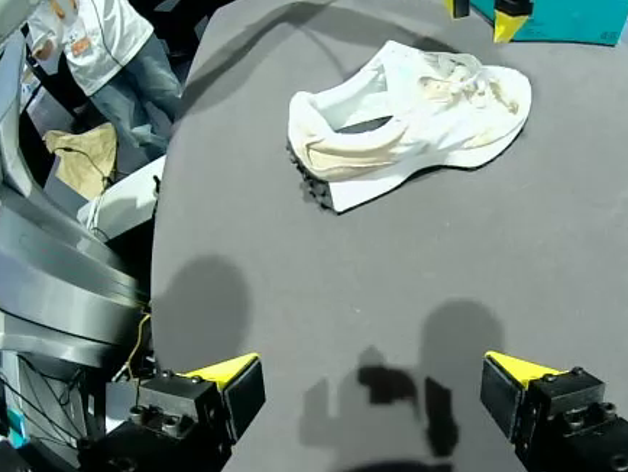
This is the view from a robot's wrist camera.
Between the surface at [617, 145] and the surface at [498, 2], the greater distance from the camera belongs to the surface at [617, 145].
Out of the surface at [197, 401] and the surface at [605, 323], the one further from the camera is the surface at [605, 323].
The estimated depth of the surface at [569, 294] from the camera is 21.1 centimeters.
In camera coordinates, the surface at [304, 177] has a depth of 34.9 centimeters.
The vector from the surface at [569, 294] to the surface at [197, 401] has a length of 30.6 centimeters.
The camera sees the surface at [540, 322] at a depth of 21.3 centimeters.
